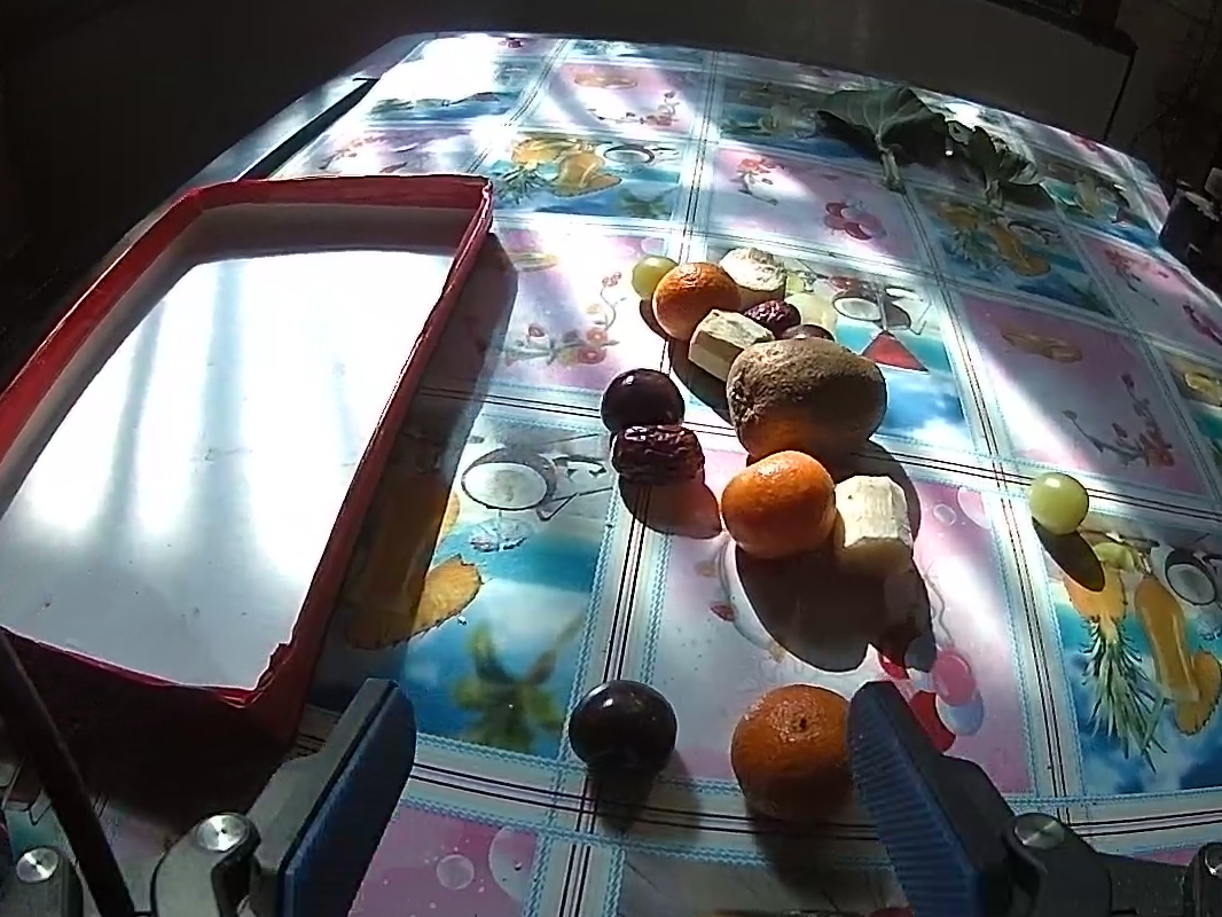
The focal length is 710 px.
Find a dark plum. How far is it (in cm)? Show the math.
Position in the image: (642, 400)
Endpoints: (600, 408), (680, 392)
Apparent size = sqrt((680 - 600)^2 + (408 - 392)^2) = 82 px
True size ≈ 3.0 cm
Distance = focal length * true size / apparent size = 710 * 3.0 / 82 = 26.0 cm
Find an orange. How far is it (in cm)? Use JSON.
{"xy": [794, 747], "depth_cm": 16.0}
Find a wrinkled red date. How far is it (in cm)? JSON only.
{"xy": [657, 455], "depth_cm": 24.0}
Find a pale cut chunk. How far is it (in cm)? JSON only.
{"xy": [875, 512], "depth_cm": 21.7}
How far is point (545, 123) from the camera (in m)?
0.473
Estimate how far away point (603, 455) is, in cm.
26.1
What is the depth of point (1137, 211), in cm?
49.9
